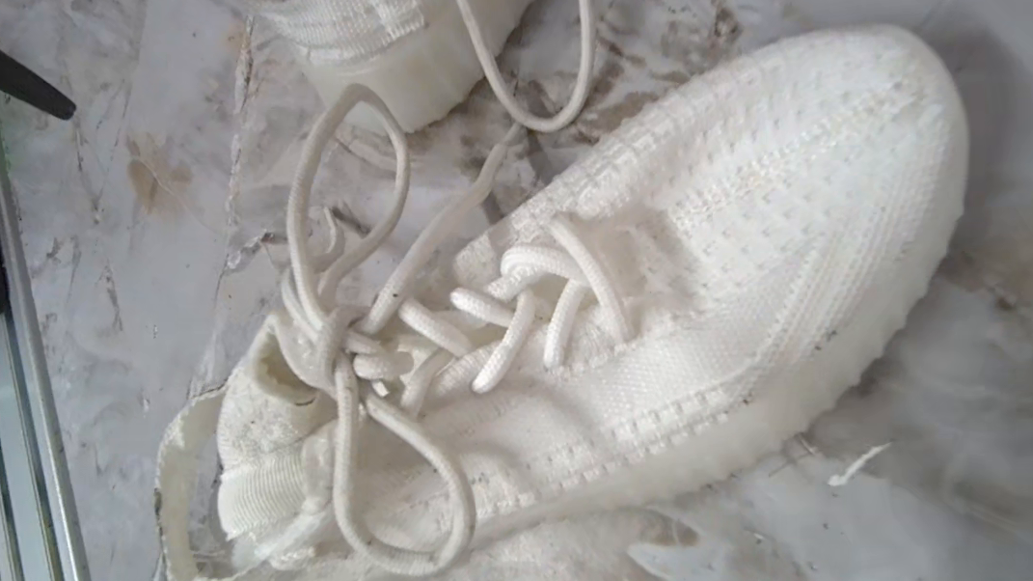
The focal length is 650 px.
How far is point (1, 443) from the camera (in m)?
0.341
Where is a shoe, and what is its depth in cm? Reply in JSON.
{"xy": [678, 301], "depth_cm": 15.8}
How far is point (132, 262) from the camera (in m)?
0.314
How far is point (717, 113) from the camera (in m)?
0.159
